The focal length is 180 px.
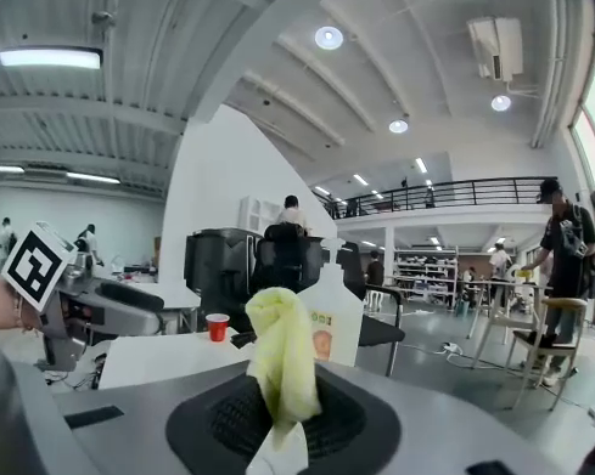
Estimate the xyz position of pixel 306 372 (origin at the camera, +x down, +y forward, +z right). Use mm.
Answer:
(62, 71, 4)

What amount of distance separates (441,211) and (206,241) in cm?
572.7

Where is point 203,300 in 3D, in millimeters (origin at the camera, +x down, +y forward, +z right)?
(542, 1446, -834)

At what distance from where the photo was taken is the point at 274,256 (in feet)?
5.593

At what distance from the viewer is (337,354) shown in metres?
0.205

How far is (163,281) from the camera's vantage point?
1497 millimetres

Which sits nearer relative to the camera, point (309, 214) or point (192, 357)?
point (192, 357)

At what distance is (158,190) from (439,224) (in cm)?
746.1

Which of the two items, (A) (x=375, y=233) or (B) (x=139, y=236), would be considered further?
(A) (x=375, y=233)

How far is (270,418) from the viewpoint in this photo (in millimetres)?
72

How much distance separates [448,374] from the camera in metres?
0.940

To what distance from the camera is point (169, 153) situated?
2.790 meters

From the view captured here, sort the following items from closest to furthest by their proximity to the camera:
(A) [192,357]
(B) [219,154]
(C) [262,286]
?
(A) [192,357]
(C) [262,286]
(B) [219,154]

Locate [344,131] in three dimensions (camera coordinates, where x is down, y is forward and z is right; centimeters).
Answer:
(-372.3, 605.7, 164.1)

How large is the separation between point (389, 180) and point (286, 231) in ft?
18.482

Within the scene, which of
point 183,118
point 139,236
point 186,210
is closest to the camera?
point 186,210

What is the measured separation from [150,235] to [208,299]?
3.602 m

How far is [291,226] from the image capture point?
5.651 ft

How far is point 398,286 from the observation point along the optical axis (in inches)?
195.54

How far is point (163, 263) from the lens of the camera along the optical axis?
1537 mm

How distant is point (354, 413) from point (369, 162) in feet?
22.017

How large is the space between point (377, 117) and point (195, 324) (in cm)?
687.1

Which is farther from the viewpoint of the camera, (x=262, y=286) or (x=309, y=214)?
(x=309, y=214)
